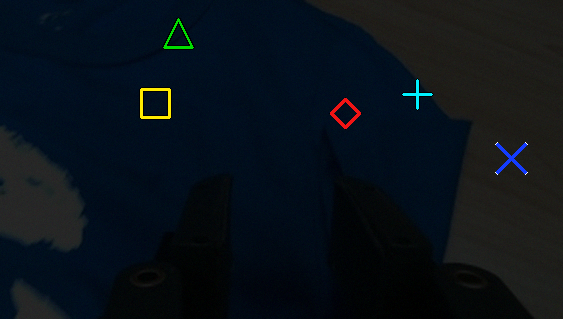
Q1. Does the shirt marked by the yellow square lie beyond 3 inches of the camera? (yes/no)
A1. Yes

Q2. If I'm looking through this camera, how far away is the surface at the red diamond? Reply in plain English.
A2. The distance between the camera and the surface at the red diamond comes out to 6.4 inches.

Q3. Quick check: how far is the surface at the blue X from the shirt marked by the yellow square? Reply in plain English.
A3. distance from the surface at the blue X to the shirt marked by the yellow square is roughly 5.3 inches

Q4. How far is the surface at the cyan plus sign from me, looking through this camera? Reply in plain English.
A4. The distance between the lens and the surface at the cyan plus sign is 6.8 inches.

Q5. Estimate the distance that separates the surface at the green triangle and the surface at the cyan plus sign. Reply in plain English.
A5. The 3D distance between the surface at the green triangle and the surface at the cyan plus sign comes to 3.9 inches.

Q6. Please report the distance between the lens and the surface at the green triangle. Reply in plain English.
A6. The photo places the surface at the green triangle at a depth of 6.8 inches.

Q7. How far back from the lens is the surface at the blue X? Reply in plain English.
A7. From the viewpoint of this photo, the surface at the blue X is 6.4 inches away.

